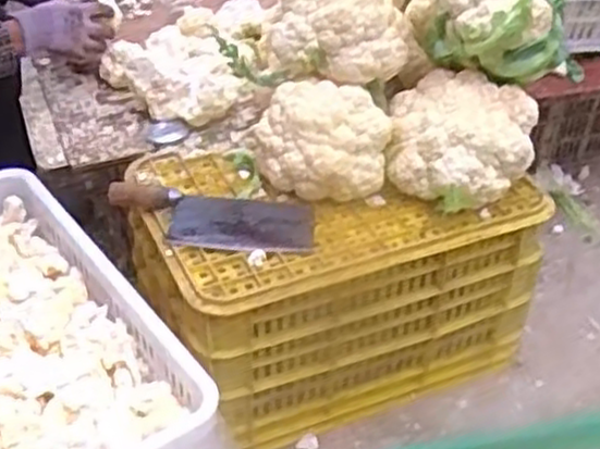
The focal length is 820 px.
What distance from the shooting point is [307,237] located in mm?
1046

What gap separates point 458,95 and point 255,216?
0.316 metres

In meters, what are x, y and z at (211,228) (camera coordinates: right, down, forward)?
(-0.113, 0.005, 1.036)

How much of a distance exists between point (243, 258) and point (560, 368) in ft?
1.887

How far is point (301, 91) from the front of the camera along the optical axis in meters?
1.097

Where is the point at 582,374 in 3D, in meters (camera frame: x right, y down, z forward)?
(0.423, 0.228, 1.305)

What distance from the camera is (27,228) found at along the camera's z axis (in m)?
1.095

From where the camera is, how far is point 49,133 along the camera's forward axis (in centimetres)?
120.3

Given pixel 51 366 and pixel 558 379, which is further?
pixel 558 379

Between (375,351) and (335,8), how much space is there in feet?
1.490

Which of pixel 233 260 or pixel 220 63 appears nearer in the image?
pixel 233 260

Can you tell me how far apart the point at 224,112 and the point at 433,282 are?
15.37 inches

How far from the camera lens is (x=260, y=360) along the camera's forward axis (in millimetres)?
1028

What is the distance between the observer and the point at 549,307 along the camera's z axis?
1398mm

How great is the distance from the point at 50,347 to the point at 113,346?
7.2 centimetres

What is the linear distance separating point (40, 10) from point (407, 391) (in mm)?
787

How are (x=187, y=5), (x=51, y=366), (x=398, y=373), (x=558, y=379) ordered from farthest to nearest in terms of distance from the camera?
(x=187, y=5)
(x=558, y=379)
(x=398, y=373)
(x=51, y=366)

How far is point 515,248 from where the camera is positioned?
3.722 feet

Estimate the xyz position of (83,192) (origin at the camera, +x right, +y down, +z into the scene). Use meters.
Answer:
(-0.424, -0.062, 1.570)

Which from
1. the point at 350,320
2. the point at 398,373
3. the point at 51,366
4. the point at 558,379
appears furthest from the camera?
the point at 558,379

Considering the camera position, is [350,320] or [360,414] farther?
[360,414]

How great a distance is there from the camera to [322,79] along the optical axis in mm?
1092

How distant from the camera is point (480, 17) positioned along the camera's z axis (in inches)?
42.67
